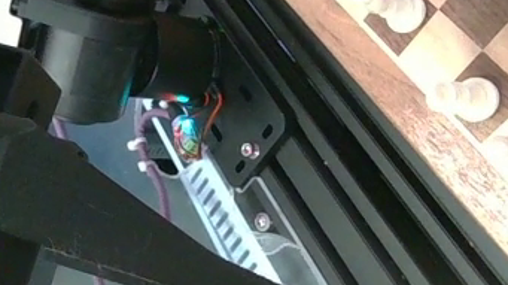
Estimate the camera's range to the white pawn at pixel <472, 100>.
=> 26.3 cm
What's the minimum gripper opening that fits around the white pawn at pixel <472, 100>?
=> 1.8 cm
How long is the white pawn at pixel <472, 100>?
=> 3.5 cm
